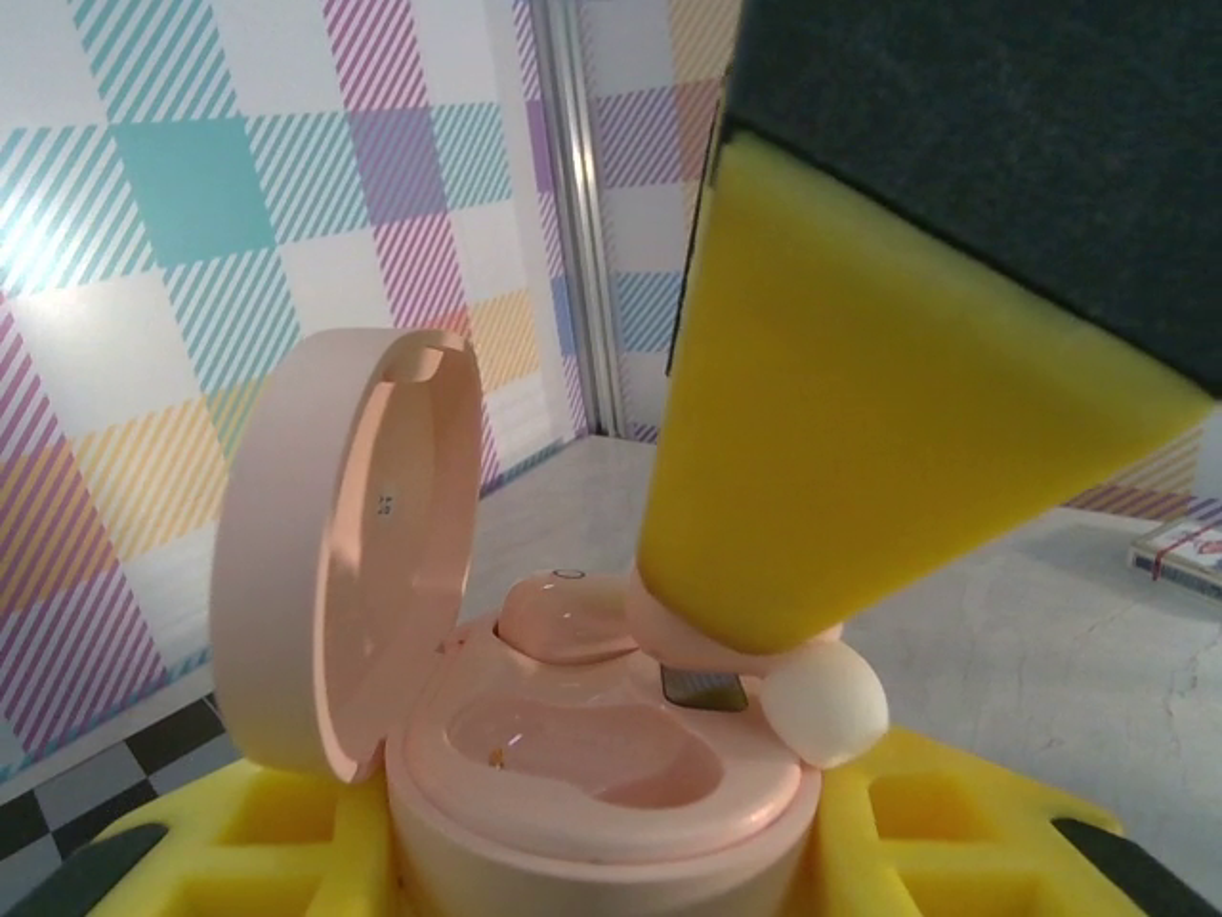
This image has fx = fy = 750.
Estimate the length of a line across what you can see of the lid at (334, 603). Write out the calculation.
True span ≈ 3.6 cm
Opposite edges: (308, 771), (377, 329)
Apparent span = √((377 − 308)² + (771 − 329)²) = 447 px
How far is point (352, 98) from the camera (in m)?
0.59
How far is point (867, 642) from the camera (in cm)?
44.8
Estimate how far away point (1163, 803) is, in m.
0.32
